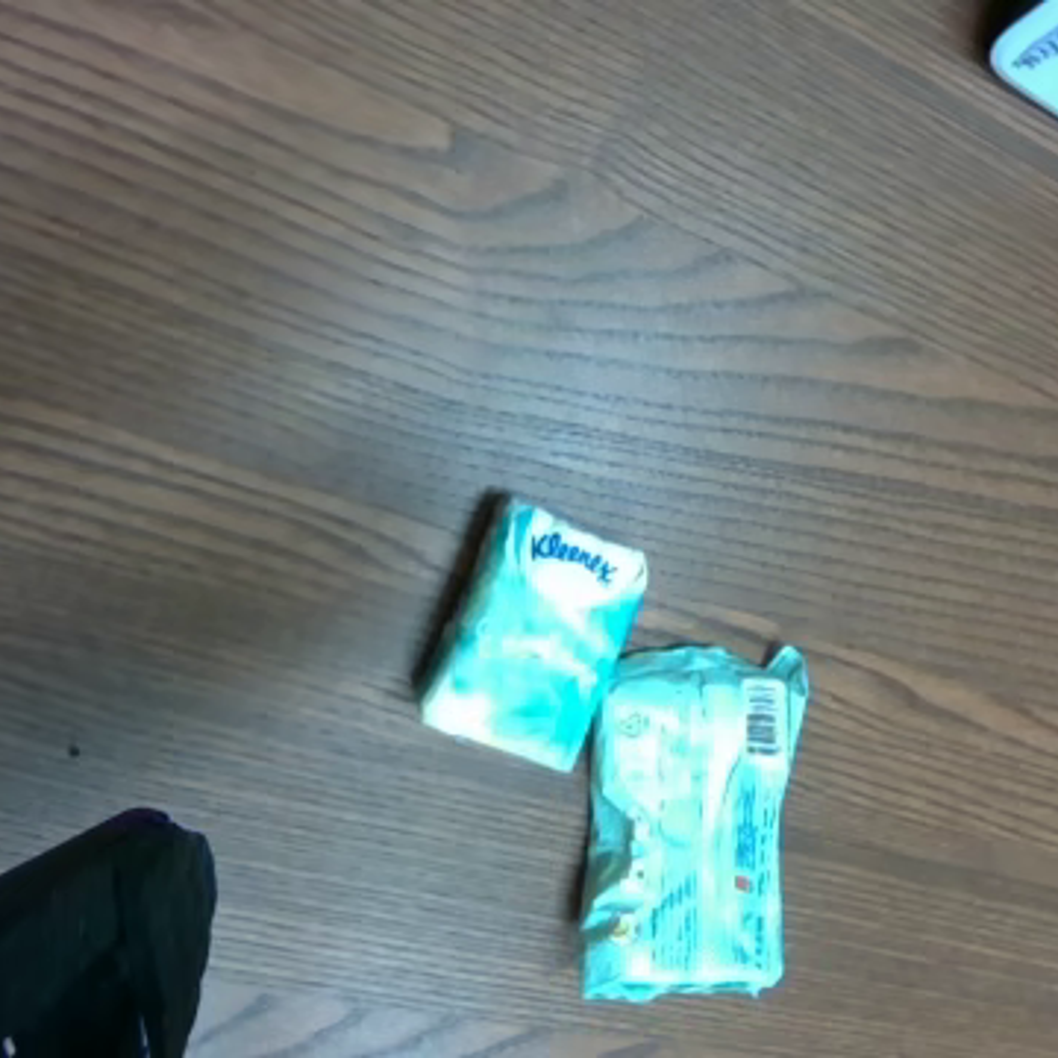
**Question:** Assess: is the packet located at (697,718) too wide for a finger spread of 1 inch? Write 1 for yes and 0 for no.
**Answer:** 1

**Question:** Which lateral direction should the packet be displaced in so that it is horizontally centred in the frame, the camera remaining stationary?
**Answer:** left

